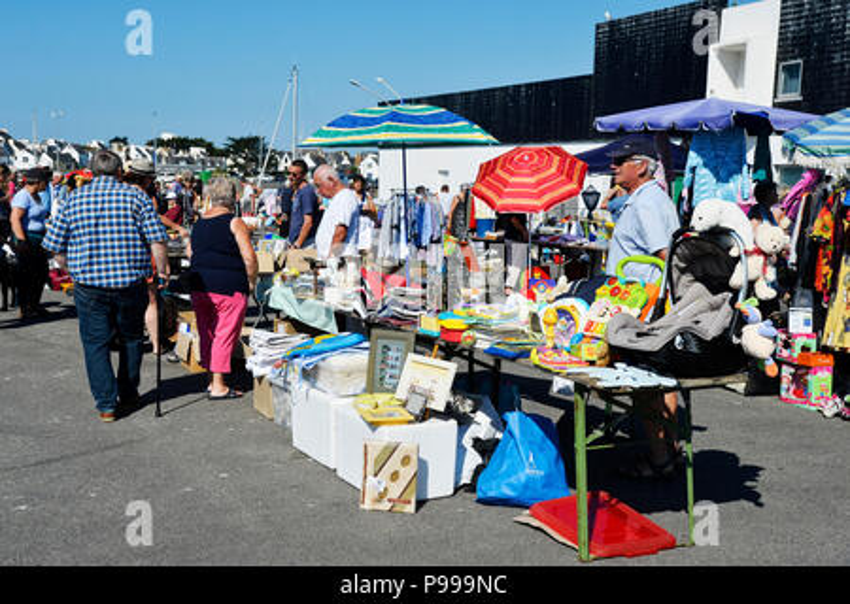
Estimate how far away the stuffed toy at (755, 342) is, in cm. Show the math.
Endpoints: (756, 300), (763, 372)
True size ≈ 35.3 cm
Size in the image = √((763 − 756)² + (372 − 300)²) = 72 px
Focal length ≈ 770 px
Depth = focal length × true size ÷ size in the image = 770 × 35.3 ÷ 72 = 377.5 cm
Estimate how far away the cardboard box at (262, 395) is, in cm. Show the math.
Endpoints: (263, 376), (265, 418)
True size ≈ 33.8 cm
Size in the image = √((265 − 263)² + (418 − 376)²) = 42 px
Depth = focal length × true size ÷ size in the image = 770 × 33.8 ÷ 42 = 619.7 cm
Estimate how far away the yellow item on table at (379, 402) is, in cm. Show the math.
Endpoints: (354, 402), (402, 400)
True size ≈ 29.8 cm
Size in the image = √((402 − 354)² + (402 − 400)²) = 48 px
Depth = focal length × true size ÷ size in the image = 770 × 29.8 ÷ 48 = 478.0 cm
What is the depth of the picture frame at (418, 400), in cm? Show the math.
Endpoints: (418, 385), (415, 421)
True size ≈ 21.2 cm
Size in the image = √((418 − 415)² + (421 − 385)²) = 36 px
Depth = focal length × true size ÷ size in the image = 770 × 21.2 ÷ 36 = 453.4 cm
